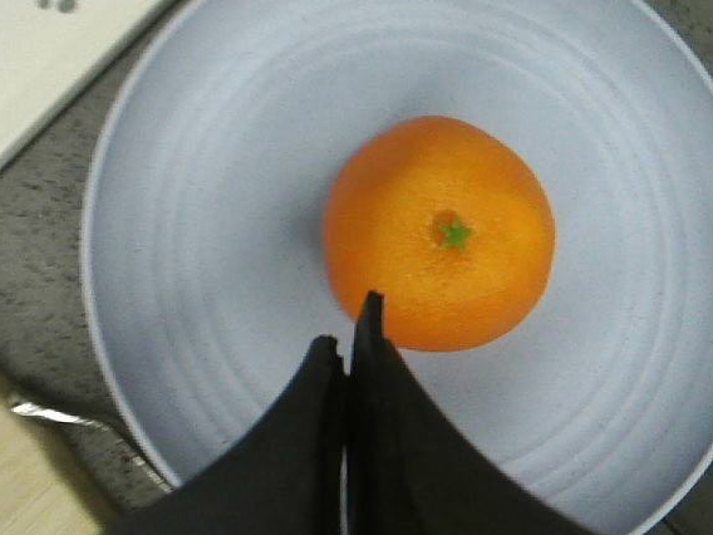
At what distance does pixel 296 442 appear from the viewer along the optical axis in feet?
0.27

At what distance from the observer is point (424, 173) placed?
17.0 cm

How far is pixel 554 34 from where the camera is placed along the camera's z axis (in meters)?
0.22

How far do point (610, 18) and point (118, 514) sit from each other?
245 millimetres

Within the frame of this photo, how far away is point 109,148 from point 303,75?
0.07m

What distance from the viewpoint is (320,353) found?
0.376 ft

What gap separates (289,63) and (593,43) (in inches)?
4.35

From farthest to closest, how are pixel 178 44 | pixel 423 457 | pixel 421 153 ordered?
1. pixel 178 44
2. pixel 421 153
3. pixel 423 457

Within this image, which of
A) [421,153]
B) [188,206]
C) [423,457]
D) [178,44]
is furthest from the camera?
[188,206]

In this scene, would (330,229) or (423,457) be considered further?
(330,229)

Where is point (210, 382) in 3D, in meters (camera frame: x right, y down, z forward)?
(-0.051, 0.040, 0.218)

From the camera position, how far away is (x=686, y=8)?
0.24 meters

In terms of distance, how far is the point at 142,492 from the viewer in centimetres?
22.3

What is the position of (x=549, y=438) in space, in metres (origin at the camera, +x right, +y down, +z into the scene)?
(0.070, 0.062, 0.226)

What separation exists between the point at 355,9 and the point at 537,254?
114mm

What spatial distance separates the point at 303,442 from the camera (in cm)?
8.1

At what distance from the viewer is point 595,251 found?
0.760 ft

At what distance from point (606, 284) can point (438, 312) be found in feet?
0.30

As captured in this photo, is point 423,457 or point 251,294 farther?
point 251,294

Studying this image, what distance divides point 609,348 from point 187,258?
159mm

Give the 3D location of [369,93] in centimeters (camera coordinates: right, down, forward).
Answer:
(0.5, -6.7, 23.3)

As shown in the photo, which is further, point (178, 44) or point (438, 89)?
point (438, 89)

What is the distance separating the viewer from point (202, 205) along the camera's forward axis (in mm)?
230
